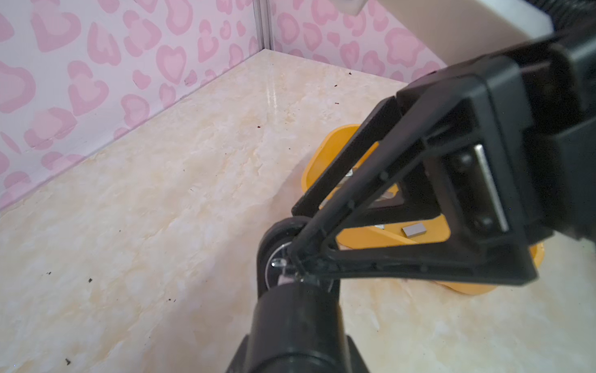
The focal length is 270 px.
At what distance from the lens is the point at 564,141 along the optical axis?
0.069m

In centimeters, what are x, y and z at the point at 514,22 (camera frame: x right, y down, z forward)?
(6.8, -4.8, 8.7)

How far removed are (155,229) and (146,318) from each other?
0.368 ft

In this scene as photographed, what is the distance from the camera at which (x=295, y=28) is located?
2.412ft

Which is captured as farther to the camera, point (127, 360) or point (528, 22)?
point (127, 360)

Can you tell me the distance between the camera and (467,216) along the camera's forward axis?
8.9cm

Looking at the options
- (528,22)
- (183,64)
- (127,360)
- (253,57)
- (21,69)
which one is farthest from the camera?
(253,57)

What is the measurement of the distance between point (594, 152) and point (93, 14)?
608 millimetres

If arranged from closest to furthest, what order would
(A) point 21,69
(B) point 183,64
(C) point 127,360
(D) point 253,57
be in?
(C) point 127,360 < (A) point 21,69 < (B) point 183,64 < (D) point 253,57

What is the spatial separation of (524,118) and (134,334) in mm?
342

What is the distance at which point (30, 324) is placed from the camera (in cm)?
28.1

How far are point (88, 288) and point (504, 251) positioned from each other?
1.275 feet

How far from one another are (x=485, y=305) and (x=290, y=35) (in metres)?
0.723

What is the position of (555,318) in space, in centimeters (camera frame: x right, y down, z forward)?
(25.8, 12.4, 27.1)

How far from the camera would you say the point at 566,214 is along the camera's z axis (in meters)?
0.077

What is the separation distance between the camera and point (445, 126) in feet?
0.263

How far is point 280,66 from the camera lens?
2.241 ft

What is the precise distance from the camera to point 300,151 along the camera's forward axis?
461 mm

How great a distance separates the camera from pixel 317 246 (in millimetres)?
107

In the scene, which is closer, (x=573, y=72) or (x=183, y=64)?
(x=573, y=72)

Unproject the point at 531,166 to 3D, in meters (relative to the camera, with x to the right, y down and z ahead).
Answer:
(0.067, -0.005, 0.079)

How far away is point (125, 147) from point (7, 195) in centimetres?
17.8

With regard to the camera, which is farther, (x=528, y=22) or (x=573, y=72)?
(x=528, y=22)
